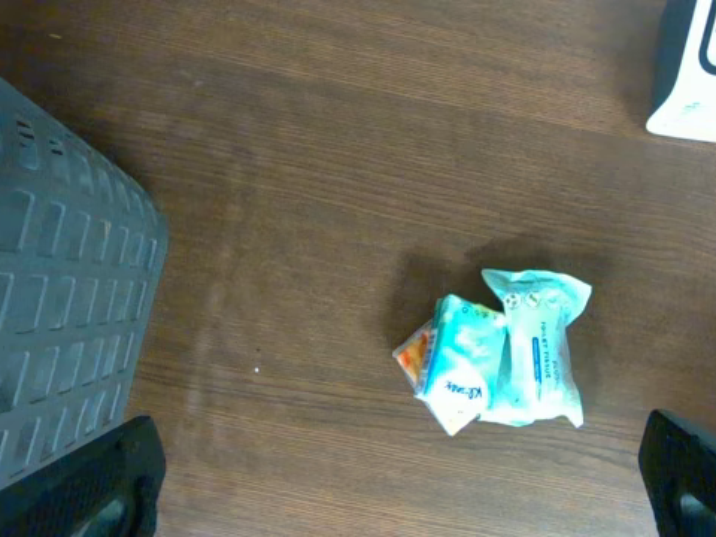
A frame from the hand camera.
**Question:** Distance of the point at (x=531, y=400) from the lens (m)?
**Answer:** 0.331

**Question:** Determine whether the point at (x=343, y=285) is positioned at a distance of less than 0.2 meters from the camera. Return a boolean.
**Answer:** false

**Question:** Tell me how far into the scene the point at (x=586, y=145) sits, measured from the camera. (Unit: m)
**Answer:** 0.389

